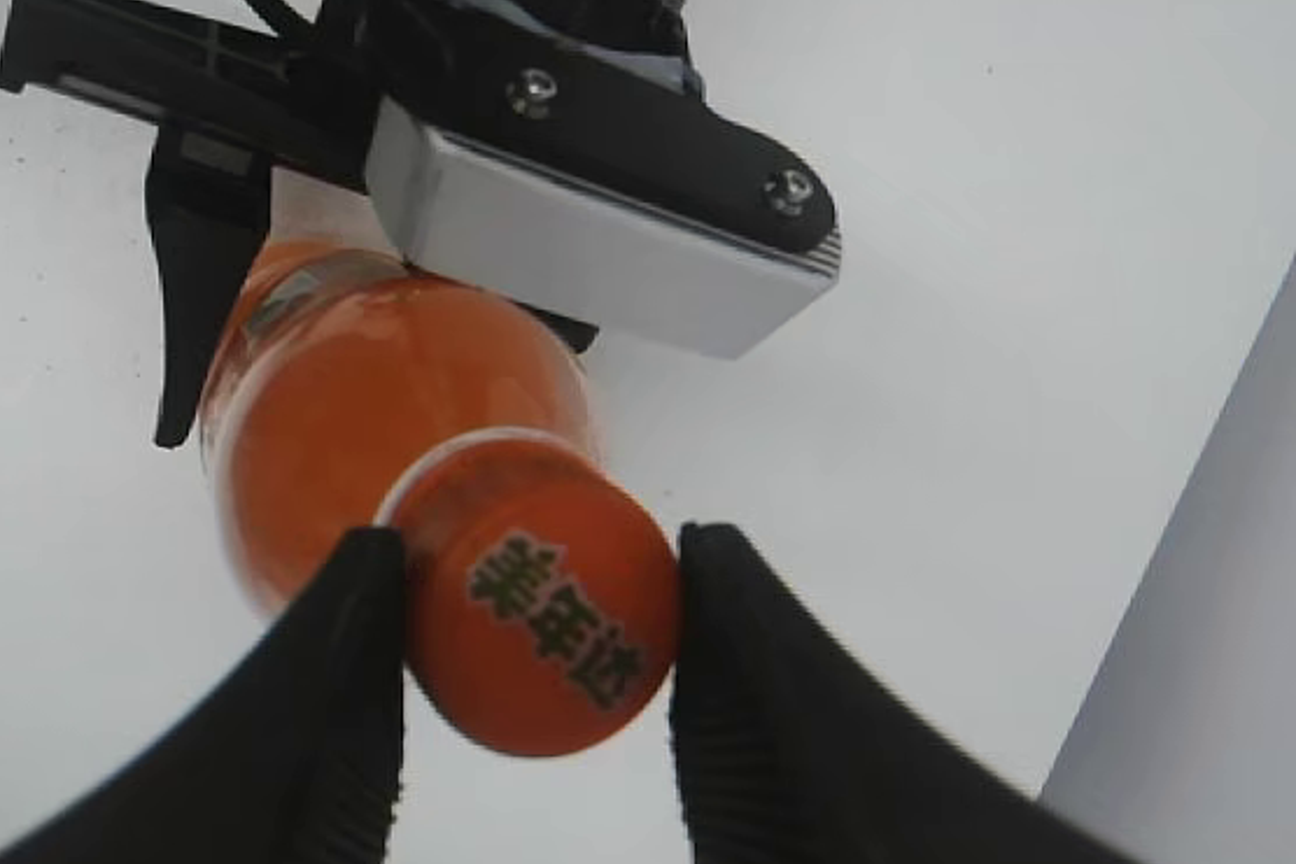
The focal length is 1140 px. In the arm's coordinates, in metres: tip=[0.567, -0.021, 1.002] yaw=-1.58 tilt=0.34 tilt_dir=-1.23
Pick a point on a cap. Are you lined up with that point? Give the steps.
Cap: at (544, 625)
Going straight down, the gripper lands at: (544, 613)
Gap right in the picture ≈ -0.004 m
Gap up in the picture ≈ 0.005 m
Picture right, in the arm's axes = (cos(yaw), sin(yaw)) = (cos(-1.58), sin(-1.58)) = (-0.009, -1.000)
Picture up, in the arm's axes = (-sin(yaw), cos(yaw)) = (1.000, -0.009)
Move = gap right * picture right + gap up * picture up = -0.004 * (-0.009, -1.000) + 0.005 * (1.000, -0.009) = (0.005, 0.004) m
New position = tip + move = (0.567, -0.021) + (0.005, 0.004) = (0.572, -0.017) m
Distance to move = sqrt(0.005^2 + 0.004^2) = 0.006 m
Lined up (within 0.02 m)? 0.006 < 0.02, so yes
